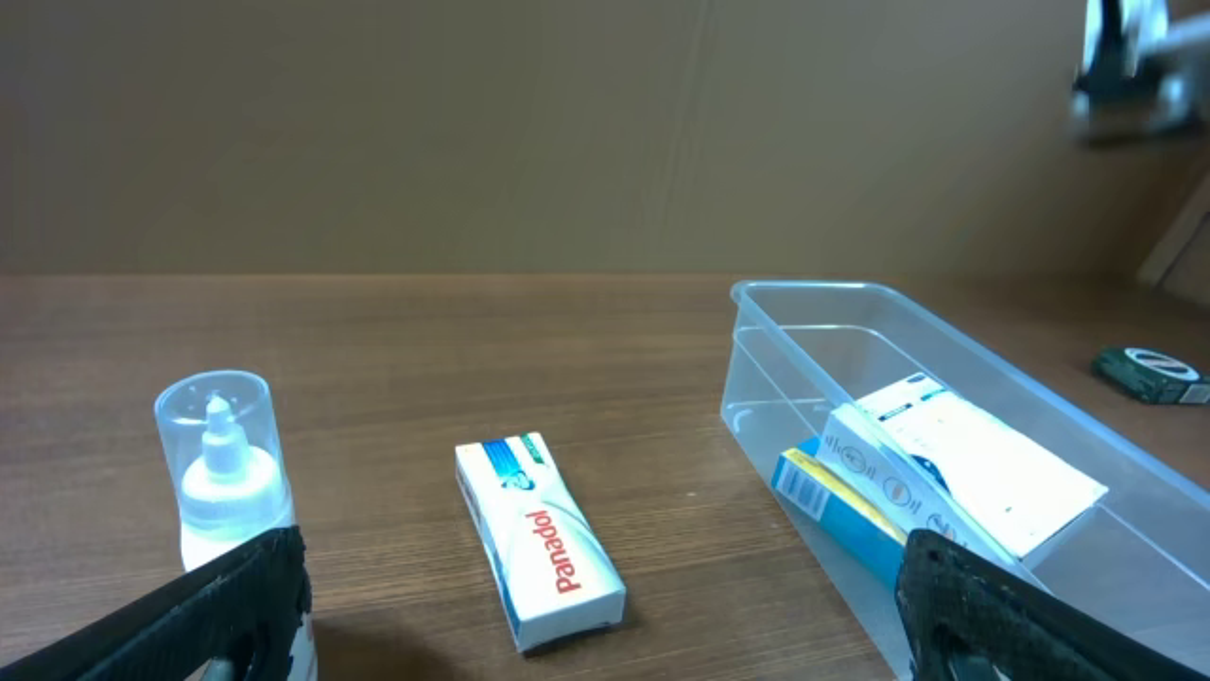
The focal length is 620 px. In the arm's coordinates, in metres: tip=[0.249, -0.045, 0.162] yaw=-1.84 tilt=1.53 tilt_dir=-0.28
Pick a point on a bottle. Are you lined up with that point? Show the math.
Bottle: pixel (216, 422)
Spot straight below the gripper: below the image
Error right in the image ≈ -0.114 m
Error up in the image ≈ 0.081 m
Image right, in the arm's axes = (cos(yaw), sin(yaw)) = (cos(-1.84), sin(-1.84)) = (-0.266, -0.964)
Image up, in the arm's axes = (-sin(yaw), cos(yaw)) = (0.964, -0.266)
Move = error right × image right + error up × image up = -0.114 × (-0.266, -0.964) + 0.081 × (0.964, -0.266) = (0.108, 0.088) m
New position = tip + move = (0.249, -0.045) + (0.108, 0.088) = (0.357, 0.043) m
Distance to move = √(0.108² + 0.088²) = 0.139 m
Lined up (within 0.02 m)? 0.139 ≥ 0.02, so no
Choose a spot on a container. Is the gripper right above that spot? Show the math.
Container: pixel (834, 337)
Spot straight below the gripper: below the image
Error right in the image ≈ 0.172 m
Error up in the image ≈ 0.320 m
Image right, in the arm's axes = (cos(yaw), sin(yaw)) = (cos(-1.84), sin(-1.84)) = (-0.266, -0.964)
Image up, in the arm's axes = (-sin(yaw), cos(yaw)) = (0.964, -0.266)
Move = error right × image right + error up × image up = 0.172 × (-0.266, -0.964) + 0.320 × (0.964, -0.266) = (0.263, -0.251) m
New position = tip + move = (0.249, -0.045) + (0.263, -0.251) = (0.512, -0.296) m
Distance to move = √(0.263² + (-0.251)²) = 0.364 m
Lined up (within 0.02 m)? 0.364 ≥ 0.02, so no
